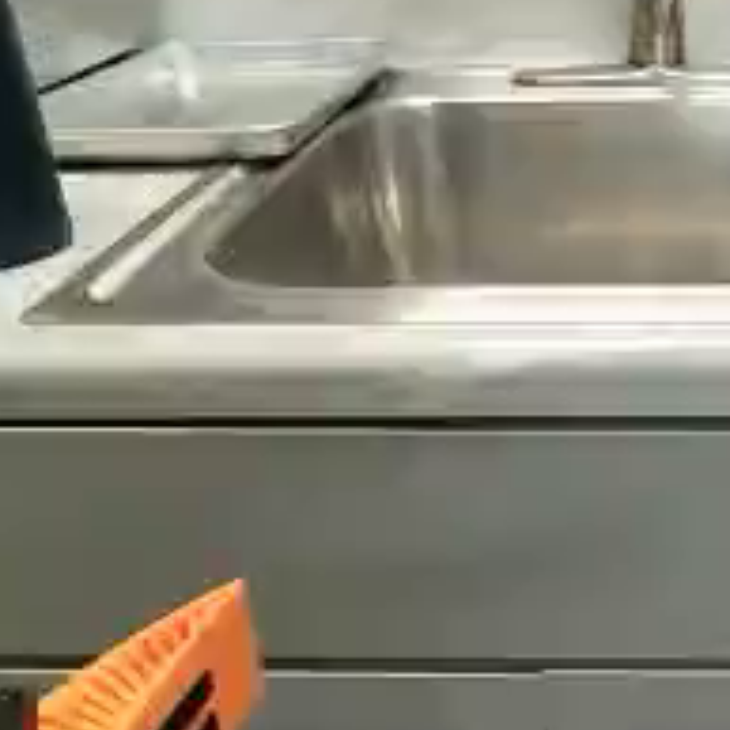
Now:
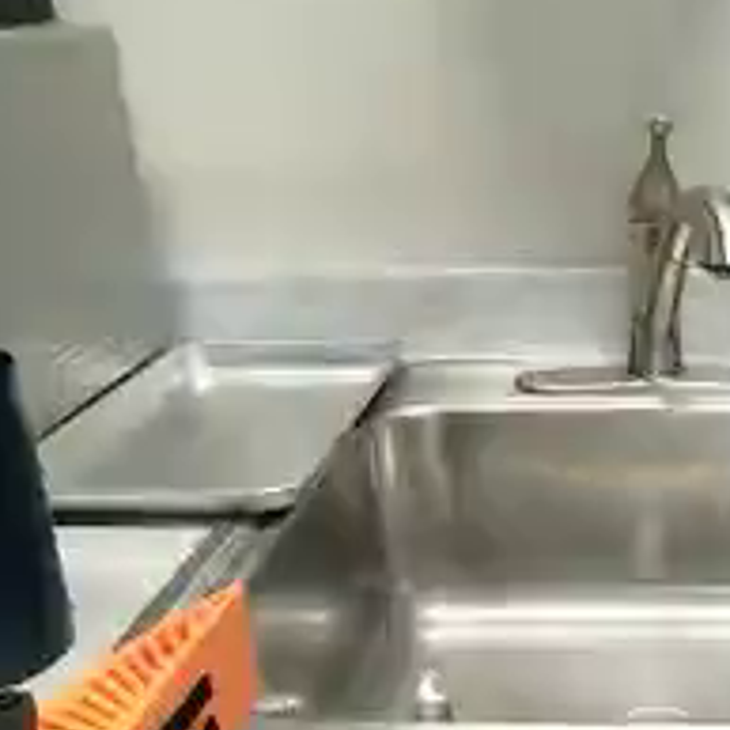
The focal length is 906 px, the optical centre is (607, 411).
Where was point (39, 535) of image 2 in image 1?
[27, 105]
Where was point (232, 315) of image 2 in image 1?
[219, 14]
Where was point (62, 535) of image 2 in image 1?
[53, 176]
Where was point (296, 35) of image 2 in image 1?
out of view
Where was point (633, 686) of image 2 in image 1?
hidden
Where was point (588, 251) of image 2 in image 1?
out of view
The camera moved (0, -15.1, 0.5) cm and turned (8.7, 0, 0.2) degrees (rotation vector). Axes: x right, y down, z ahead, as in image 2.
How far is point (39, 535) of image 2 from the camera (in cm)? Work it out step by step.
Match in image 1: (27, 105)
Lens distortion: small
Corrected for the turn = (27, 105) rotated by (-8.7, 0, -0.2) degrees = (48, 254)
Parallax in y = 254 - 535 = -281 px
Pixels from centre = 254 - 411 = -157 px
Depth = (focal length × move down - pixels from centre × move ahead) / parallax = (906 × (-15.1) - (-157) × 0.5) / (-281) = (-13680.6 - (-78.5)) / (-281) = -13602.1 / (-281) = 48.4 cm
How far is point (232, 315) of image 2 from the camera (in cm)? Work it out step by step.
Match in image 1: (219, 14)
Lens distortion: small
Corrected for the turn = (219, 14) rotated by (-8.7, 0, -0.2) degrees = (238, 170)
Parallax in y = 170 - 315 = -145 px
Pixels from centre = 170 - 411 = -241 px
Depth = (focal length × move down - pixels from centre × move ahead) / parallax = (906 × (-15.1) - (-241) × 0.5) / (-145) = (-13680.6 - (-120.5)) / (-145) = -13560.1 / (-145) = 93.5 cm
